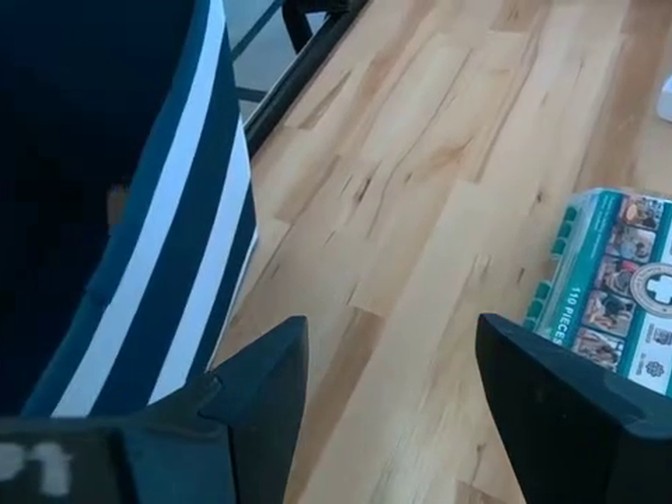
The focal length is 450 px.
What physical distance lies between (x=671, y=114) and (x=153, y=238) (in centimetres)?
42.5

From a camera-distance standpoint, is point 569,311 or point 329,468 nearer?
point 569,311

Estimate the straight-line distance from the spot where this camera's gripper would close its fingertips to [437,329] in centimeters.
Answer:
25.0

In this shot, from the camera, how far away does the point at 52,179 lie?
1.426ft

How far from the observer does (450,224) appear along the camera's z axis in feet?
1.29

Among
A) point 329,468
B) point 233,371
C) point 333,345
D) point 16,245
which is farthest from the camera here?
point 16,245

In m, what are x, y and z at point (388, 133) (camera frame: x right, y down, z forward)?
(0.056, -0.124, 0.475)

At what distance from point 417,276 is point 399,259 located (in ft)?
0.08

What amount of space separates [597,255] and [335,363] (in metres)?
0.20

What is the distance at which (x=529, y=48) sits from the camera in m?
0.48

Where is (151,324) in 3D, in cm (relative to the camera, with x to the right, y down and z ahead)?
(-8.0, 3.2, 20.0)

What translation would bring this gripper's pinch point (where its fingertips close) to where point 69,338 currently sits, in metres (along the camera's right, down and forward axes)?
(-0.096, 0.006, 0.032)

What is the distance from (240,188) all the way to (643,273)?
0.28 meters

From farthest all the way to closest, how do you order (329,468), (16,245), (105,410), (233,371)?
(16,245), (329,468), (105,410), (233,371)

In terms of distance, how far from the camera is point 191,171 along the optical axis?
8.57 inches

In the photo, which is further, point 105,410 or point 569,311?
point 569,311

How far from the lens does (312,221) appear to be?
44.0cm

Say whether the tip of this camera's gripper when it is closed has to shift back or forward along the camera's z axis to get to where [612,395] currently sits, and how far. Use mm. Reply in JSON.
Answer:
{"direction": "back", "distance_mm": 45}

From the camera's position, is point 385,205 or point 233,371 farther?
point 385,205

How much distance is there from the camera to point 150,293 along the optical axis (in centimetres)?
19.1

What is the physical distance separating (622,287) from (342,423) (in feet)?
0.69

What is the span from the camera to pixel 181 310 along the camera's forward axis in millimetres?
244

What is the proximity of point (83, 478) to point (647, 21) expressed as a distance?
0.60 meters

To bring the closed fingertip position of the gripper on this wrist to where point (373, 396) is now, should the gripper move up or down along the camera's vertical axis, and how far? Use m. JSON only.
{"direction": "down", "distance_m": 0.087}

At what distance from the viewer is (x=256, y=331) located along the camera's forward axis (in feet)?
1.29

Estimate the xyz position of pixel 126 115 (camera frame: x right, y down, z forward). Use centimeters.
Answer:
(-15.6, -10.2, 34.4)

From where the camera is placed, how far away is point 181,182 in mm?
205
